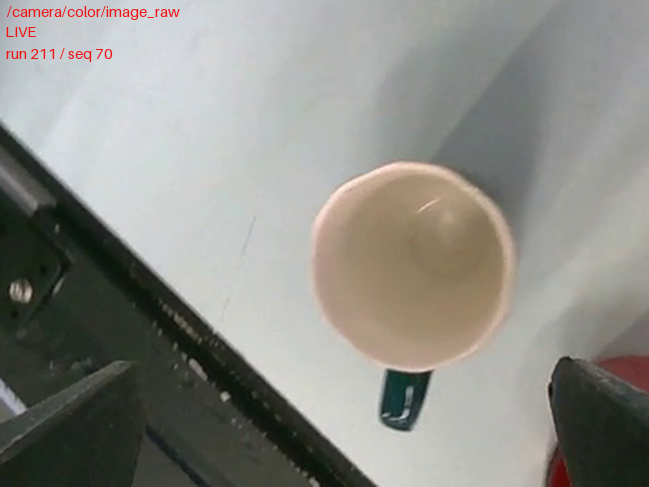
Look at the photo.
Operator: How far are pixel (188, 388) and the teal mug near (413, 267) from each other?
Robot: 16.9 cm
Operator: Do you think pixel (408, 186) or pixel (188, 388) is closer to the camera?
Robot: pixel (408, 186)
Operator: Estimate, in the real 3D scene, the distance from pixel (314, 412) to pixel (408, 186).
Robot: 15.2 cm
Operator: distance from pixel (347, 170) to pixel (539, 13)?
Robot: 12.7 cm
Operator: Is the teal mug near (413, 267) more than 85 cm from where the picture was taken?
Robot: no
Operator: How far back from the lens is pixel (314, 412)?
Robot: 41.5 cm
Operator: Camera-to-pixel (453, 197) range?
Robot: 37.1 cm
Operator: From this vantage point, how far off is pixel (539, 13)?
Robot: 35.2 cm
